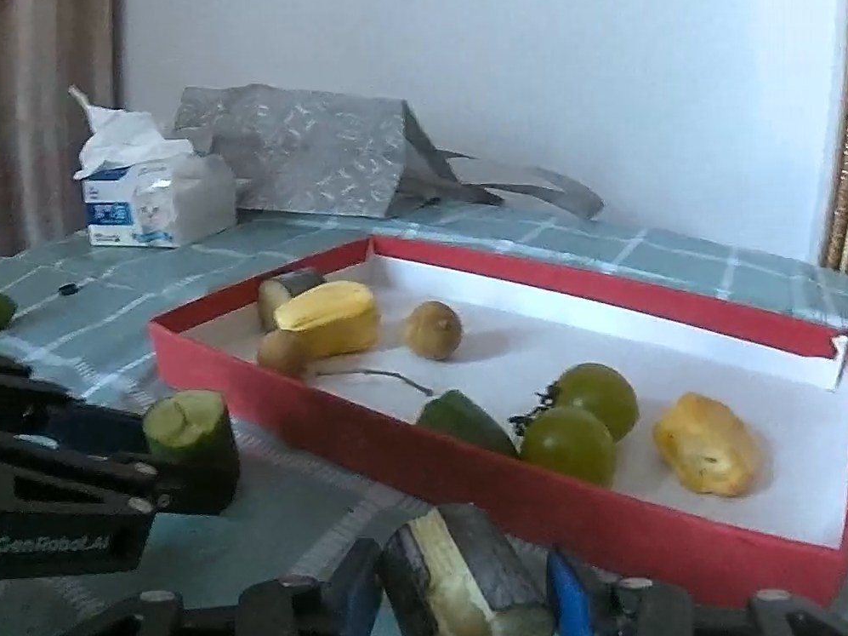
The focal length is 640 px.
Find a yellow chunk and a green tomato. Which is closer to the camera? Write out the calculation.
Yellow chunk: pixel (333, 318), depth ~ 31.1 cm
Green tomato: pixel (565, 441), depth ~ 21.8 cm
Compare the depths: 21.8 < 31.1
Answer: green tomato
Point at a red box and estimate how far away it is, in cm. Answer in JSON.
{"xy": [626, 534], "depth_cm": 18.8}
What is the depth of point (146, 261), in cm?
49.1
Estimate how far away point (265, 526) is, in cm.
21.5
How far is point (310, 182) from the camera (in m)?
0.585
